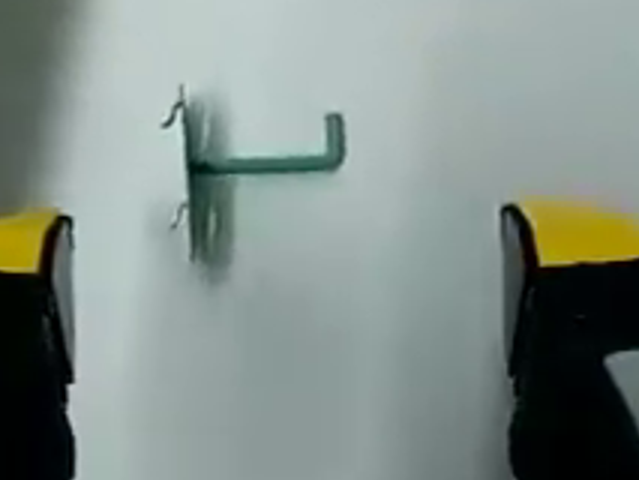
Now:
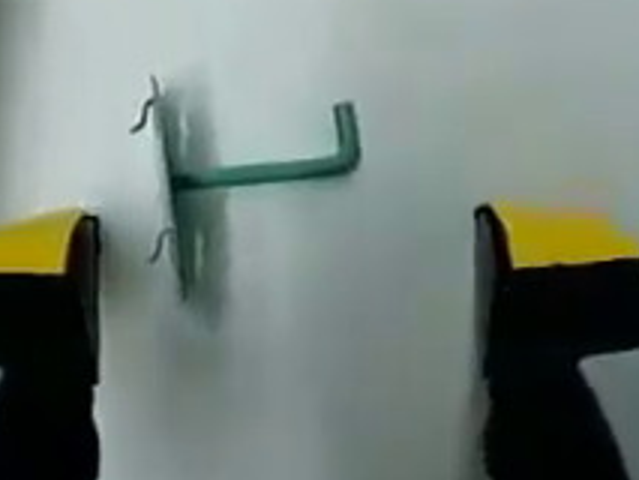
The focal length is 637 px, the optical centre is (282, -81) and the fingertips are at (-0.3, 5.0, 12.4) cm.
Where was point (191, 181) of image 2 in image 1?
[207, 168]
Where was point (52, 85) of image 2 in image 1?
[101, 89]
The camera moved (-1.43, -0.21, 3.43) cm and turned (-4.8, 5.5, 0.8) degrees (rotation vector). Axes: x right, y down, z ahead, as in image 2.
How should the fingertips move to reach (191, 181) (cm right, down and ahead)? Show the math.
Match in image 1: (207, 168)
Lens distortion: large, but it mostly cancels out here
Corrected for the turn = (207, 168) rotated by (4.8, -5.5, -0.8) degrees = (150, 113)
Parallax in y = 113 - 181 = -68 px
Pixels from centre = 113 - (-81) = 194 px
Depth = (focal length * move down - pixels from centre * move ahead) / parallax = (637 * (-0.21) - 194 * 3.43) / (-68) = (-133.77 - 665.42) / (-68) = -799.19 / (-68) = 11.8 cm
Right of the camera ≈ -1.8 cm
Down from the camera ≈ 5.2 cm
From the fingertips = (right, down, depth) - fingertips = (-1.8, 5.2, 11.8) - (-0.3, 5.0, 12.4) = (-1.5, 0.2, -0.6) cm
Between the fingers? yes
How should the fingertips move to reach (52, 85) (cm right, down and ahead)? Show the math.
Match in image 1: (101, 89)
Lens distortion: large, but it mostly cancels out here
Corrected for the turn = (101, 89) rotated by (4.8, -5.5, -0.8) degrees = (39, 40)
Parallax in y = 40 - 85 = -45 px
Pixels from centre = 40 - (-81) = 121 px
Depth = (focal length * move down - pixels from centre * move ahead) / parallax = (637 * (-0.21) - 121 * 3.43) / (-45) = (-133.77 - 415.03) / (-45) = -548.8 / (-45) = 12.2 cm
Right of the camera ≈ -4.7 cm
Down from the camera ≈ 3.4 cm
From the fingertips = (right, down, depth) - fingertips = (-4.7, 3.4, 12.2) - (-0.3, 5.0, 12.4) = (-4.4, -1.6, -0.2) cm
Between the fingers? maybe
